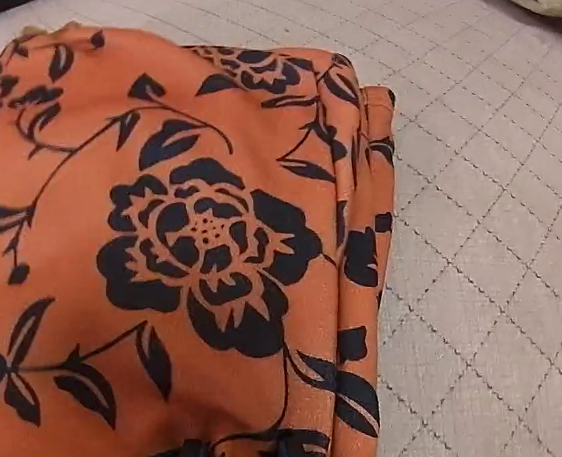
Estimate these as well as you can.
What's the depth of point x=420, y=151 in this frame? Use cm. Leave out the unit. 20.2
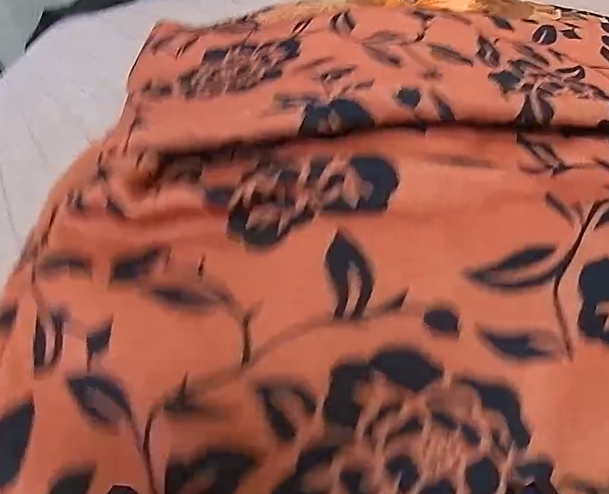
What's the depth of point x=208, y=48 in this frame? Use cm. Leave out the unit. 29.4
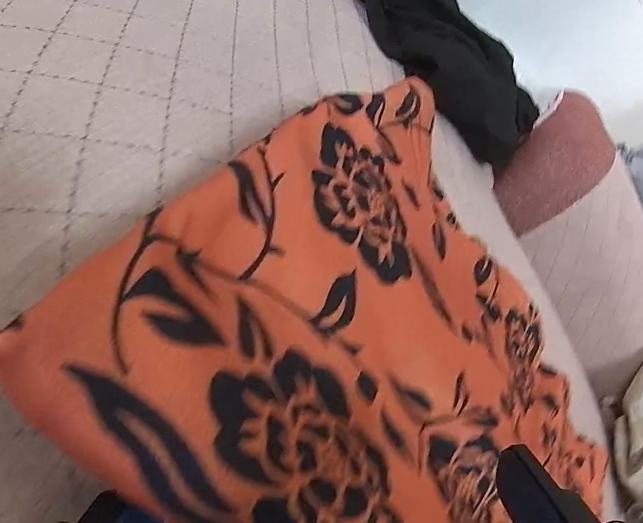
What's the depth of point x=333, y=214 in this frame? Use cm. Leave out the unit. 17.0
